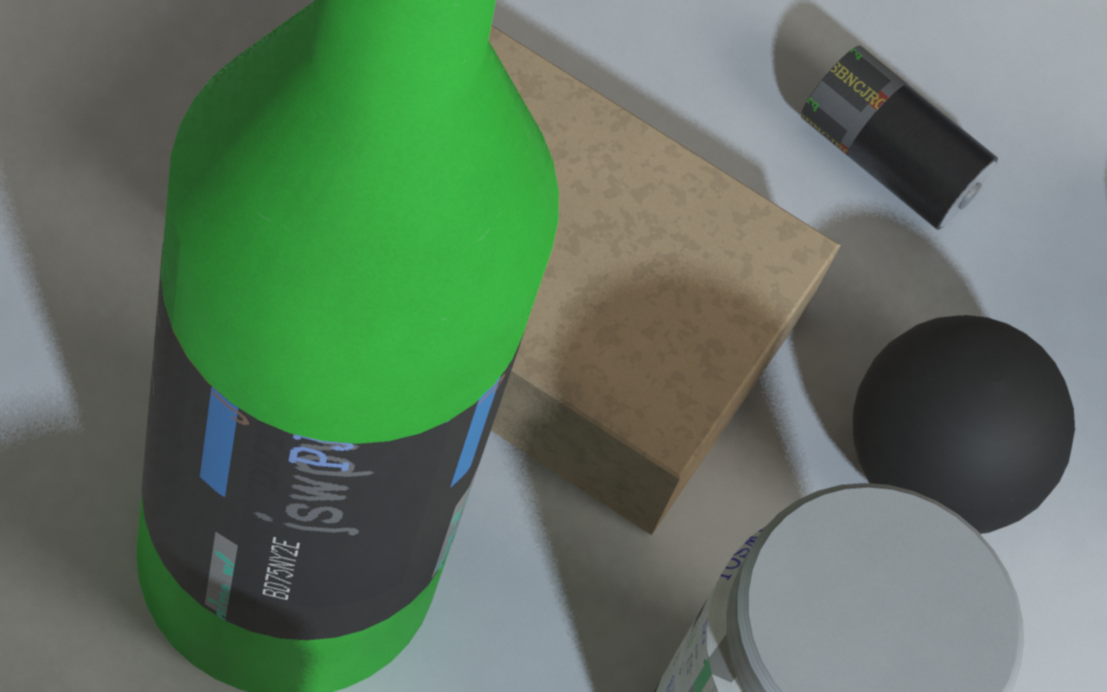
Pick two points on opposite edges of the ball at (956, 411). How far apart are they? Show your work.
True size ≈ 5.5 cm
Edge pixels: (867, 371), (1068, 462)
Apparent size = √((1068 − 867)² + (462 − 371)²) = 221 px
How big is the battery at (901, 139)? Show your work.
True size ≈ 5.2 cm
Edge pixels: (824, 76), (972, 197)
Apparent size = √((972 − 824)² + (197 − 76)²) = 191 px
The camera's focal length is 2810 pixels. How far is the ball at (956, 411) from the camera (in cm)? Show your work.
Depth = focal length × true size / apparent size = 2810 × 5.5 / 221 = 69.9 cm
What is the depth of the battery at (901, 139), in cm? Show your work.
Depth = focal length × true size / apparent size = 2810 × 5.2 / 191 = 76.5 cm
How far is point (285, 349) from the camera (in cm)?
52.8
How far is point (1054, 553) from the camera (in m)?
0.74
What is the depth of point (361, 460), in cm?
56.7
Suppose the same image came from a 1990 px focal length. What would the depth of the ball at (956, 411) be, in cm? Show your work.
Depth = focal length × true size / apparent size = 1990 × 5.5 / 221 = 49.5 cm
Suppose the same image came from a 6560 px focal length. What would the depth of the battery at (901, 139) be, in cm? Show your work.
Depth = focal length × true size / apparent size = 6560 × 5.2 / 191 = 178.6 cm
